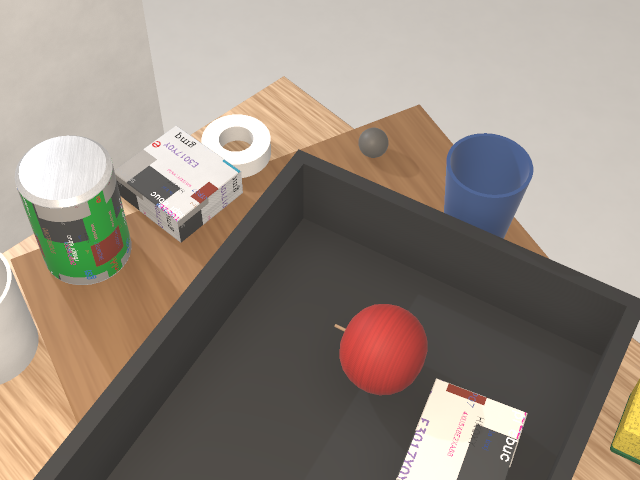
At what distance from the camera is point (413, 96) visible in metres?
2.052

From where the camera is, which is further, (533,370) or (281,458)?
(533,370)

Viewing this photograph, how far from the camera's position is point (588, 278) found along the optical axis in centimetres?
69.3

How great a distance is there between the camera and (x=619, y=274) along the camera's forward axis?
176.7 cm

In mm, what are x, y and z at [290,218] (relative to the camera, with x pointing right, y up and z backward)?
(-25, 18, -785)

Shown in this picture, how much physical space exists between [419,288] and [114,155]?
1.999ft

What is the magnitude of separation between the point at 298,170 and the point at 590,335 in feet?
0.878

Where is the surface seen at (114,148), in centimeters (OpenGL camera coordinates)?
(-27.5, 12.2, -122.9)

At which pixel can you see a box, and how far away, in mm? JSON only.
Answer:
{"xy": [178, 183], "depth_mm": 800}

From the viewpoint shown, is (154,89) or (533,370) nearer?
(533,370)

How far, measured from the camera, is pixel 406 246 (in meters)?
0.766

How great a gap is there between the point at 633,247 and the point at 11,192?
3.946ft

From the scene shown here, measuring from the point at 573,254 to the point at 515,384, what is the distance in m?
1.132

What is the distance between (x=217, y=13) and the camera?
221.3 cm

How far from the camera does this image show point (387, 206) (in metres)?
0.741

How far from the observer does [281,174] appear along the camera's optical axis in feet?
2.461

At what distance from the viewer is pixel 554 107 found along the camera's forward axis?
6.690 feet

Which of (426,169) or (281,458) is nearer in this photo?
(281,458)
